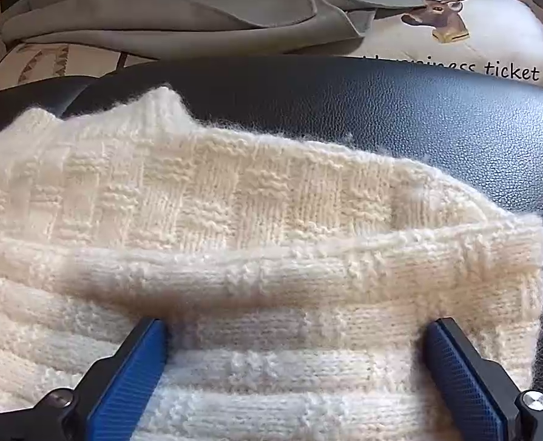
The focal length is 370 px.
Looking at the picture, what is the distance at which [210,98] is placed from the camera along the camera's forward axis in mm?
231

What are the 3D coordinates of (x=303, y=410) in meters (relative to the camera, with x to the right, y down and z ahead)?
(0.008, 0.054, 0.095)

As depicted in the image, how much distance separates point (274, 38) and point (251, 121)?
291 millimetres

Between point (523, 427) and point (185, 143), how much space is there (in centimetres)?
15.9

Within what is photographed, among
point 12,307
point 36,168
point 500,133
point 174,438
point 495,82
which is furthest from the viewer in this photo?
point 495,82

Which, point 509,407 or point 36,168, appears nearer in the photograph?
point 509,407

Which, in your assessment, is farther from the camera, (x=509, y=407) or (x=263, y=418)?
(x=263, y=418)

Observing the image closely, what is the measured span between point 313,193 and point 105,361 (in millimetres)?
95

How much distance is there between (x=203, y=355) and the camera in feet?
0.359

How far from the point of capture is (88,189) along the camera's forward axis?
6.06 inches

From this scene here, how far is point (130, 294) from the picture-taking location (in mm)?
117

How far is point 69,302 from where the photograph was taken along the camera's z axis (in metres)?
0.119

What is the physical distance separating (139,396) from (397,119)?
0.628 feet

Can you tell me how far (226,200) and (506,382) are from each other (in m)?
0.116

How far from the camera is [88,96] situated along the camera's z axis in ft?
0.833

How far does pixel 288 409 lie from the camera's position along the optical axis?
0.096m

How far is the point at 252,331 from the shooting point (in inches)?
4.30

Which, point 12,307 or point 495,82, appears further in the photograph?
point 495,82

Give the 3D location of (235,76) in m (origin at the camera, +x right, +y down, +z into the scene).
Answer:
(-0.026, -0.100, 0.245)

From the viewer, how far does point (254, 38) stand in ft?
1.468

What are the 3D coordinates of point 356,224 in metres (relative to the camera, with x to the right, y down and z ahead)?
(0.031, 0.002, 0.135)

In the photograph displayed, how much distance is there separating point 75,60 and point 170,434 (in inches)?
23.29

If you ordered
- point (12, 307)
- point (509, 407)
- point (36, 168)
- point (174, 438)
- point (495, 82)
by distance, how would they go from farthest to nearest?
point (495, 82), point (36, 168), point (12, 307), point (174, 438), point (509, 407)
